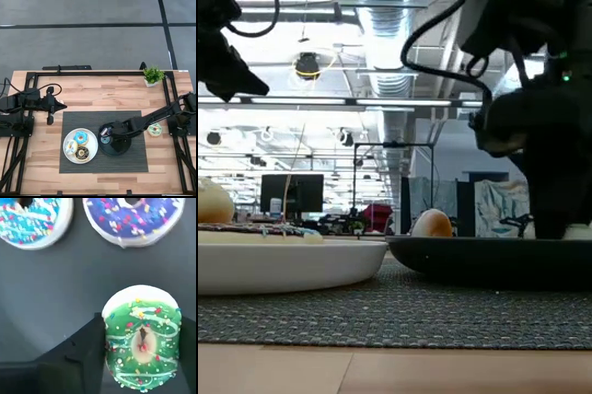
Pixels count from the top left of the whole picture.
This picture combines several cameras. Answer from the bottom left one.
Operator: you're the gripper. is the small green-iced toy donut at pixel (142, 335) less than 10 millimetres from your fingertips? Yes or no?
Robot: no
